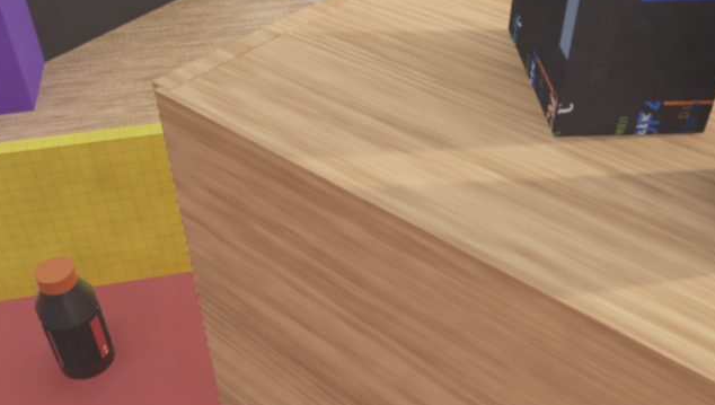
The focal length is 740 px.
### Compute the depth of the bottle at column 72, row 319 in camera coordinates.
0.586 meters.

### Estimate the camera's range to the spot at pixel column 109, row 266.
0.823 meters.

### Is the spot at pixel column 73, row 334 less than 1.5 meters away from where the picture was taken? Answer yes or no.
Yes.

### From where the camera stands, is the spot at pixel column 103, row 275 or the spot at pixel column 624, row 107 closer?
The spot at pixel column 624, row 107.

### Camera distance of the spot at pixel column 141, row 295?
0.707 meters.

